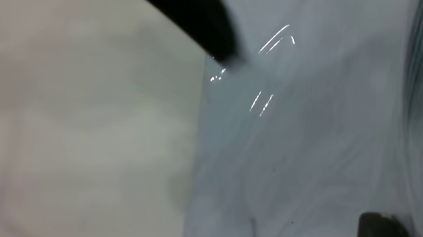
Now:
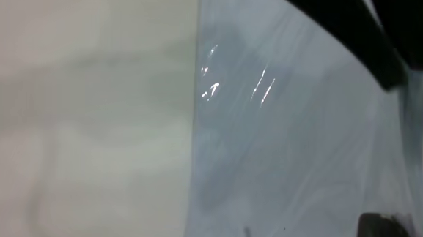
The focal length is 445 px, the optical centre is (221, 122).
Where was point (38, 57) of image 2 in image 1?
[18, 42]
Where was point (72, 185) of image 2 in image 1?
[53, 172]
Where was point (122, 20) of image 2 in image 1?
[104, 4]
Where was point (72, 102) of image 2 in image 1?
[53, 88]
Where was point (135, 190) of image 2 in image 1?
[118, 177]
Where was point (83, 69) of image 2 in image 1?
[65, 54]
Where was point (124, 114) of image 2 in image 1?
[106, 100]
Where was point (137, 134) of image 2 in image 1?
[120, 121]
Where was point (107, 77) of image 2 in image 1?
[89, 63]
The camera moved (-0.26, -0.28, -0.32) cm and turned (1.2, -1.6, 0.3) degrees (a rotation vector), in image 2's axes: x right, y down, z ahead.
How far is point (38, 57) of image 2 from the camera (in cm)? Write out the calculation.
In image 1: (18, 42)
Lens distortion: small
Corrected for the turn = (18, 42) rotated by (-1.2, 1.6, -0.3) degrees = (33, 54)
Shift in x = 33 - 38 = -5 px, too small to triangulate
Depth by eye ~ 37.8 cm
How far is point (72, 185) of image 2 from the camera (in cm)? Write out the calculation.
In image 1: (53, 172)
Lens distortion: small
Corrected for the turn = (53, 172) rotated by (-1.2, 1.6, -0.3) degrees = (67, 182)
Shift in x = 67 - 72 = -5 px, too small to triangulate
Depth by eye ~ 32.1 cm
